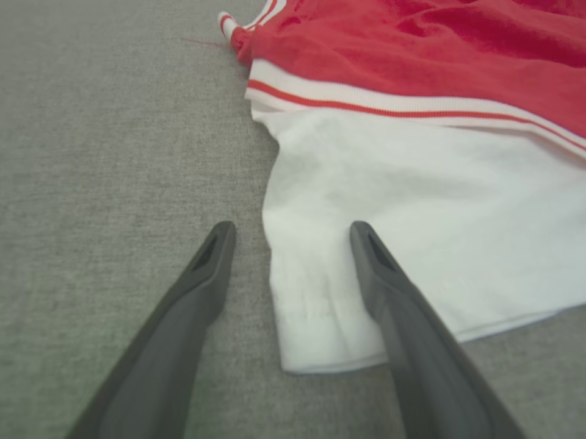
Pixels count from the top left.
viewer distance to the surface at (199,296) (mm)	75
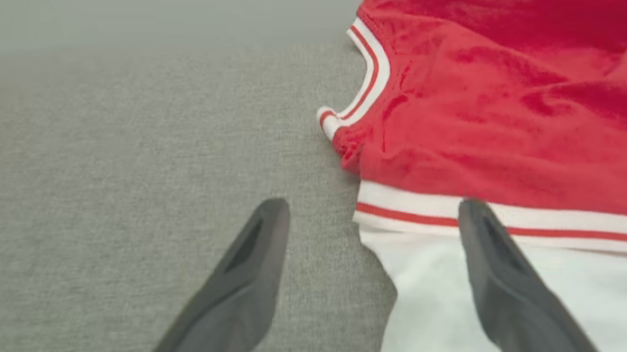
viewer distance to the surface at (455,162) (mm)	184
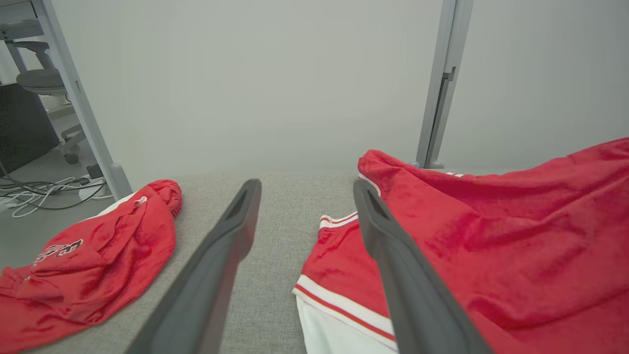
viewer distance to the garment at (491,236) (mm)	229
